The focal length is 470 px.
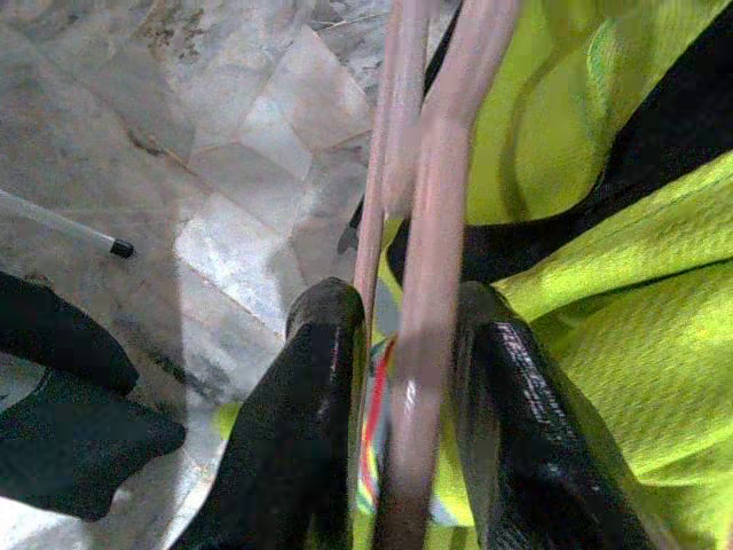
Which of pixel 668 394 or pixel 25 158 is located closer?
pixel 668 394

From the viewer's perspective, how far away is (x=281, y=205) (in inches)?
33.01

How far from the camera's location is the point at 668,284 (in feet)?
0.298

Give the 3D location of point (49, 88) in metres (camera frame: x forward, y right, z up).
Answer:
(0.851, -0.574, 0.328)

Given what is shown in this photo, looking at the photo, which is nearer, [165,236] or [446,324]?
[446,324]

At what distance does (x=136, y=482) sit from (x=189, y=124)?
60.9 cm

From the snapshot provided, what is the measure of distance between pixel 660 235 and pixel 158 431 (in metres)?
0.666

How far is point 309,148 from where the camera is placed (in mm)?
896

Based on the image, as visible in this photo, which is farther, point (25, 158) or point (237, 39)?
point (237, 39)

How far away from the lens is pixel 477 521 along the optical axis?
0.071 meters

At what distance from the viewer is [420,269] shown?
2.74 inches

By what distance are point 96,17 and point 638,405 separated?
1143 mm

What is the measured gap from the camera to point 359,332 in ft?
0.258

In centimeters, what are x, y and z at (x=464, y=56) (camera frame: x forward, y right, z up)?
(7.3, 1.6, 3.3)

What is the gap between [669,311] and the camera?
0.088m

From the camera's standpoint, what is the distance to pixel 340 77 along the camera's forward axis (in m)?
0.984

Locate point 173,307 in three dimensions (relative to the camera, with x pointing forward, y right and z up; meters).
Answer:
(0.736, -0.302, -0.062)

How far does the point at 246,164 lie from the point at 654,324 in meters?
0.839

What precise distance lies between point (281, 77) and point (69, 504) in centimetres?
80.1

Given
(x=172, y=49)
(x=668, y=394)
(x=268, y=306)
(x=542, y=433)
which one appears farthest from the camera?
(x=172, y=49)

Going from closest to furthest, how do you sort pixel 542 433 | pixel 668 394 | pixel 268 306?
pixel 542 433
pixel 668 394
pixel 268 306

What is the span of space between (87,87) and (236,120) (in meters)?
0.275

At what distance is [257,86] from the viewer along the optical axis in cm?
93.0
